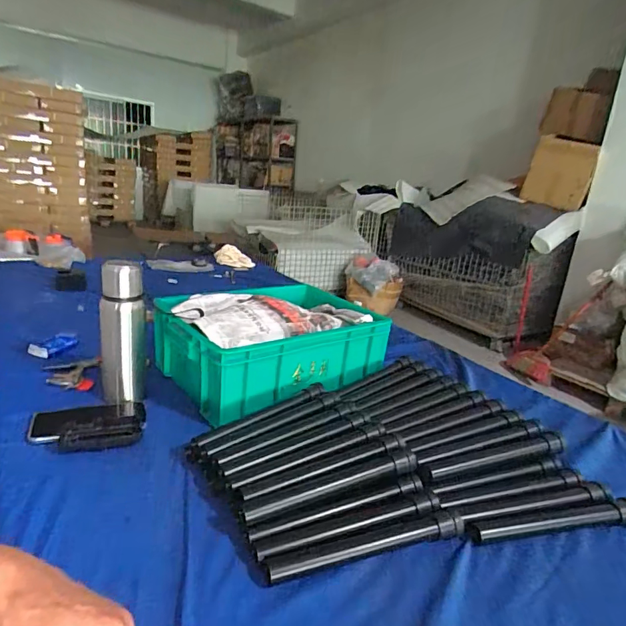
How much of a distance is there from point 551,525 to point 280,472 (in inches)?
14.01

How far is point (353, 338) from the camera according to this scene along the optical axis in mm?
832

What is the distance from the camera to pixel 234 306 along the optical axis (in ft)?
2.762

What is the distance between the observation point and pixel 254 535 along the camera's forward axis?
0.489 metres

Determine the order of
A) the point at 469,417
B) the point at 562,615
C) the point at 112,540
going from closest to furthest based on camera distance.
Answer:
the point at 562,615 → the point at 112,540 → the point at 469,417

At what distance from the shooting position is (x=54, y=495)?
1.779 feet

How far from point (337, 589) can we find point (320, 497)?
104 millimetres

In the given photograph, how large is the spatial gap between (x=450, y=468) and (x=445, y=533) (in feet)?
0.340

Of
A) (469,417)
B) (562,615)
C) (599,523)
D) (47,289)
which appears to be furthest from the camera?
(47,289)

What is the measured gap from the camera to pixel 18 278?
1349 mm

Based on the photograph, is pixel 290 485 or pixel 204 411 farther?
pixel 204 411

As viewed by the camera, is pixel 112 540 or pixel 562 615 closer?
pixel 562 615

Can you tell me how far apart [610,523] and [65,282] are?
4.563ft

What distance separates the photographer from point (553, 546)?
1.757 ft

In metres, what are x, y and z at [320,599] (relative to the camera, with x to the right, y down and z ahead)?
(0.008, 0.292, 0.442)

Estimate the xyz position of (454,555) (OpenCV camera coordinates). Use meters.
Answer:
(0.166, 0.284, 0.509)

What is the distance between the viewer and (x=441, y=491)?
58.8cm

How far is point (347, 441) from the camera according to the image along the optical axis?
2.058ft

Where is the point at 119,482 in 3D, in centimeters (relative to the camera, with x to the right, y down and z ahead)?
(-25.4, 22.3, 56.9)

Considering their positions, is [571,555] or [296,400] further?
[296,400]

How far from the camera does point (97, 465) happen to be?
0.591 metres

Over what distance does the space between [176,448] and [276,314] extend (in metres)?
0.303

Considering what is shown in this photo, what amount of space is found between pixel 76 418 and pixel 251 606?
1.301 feet
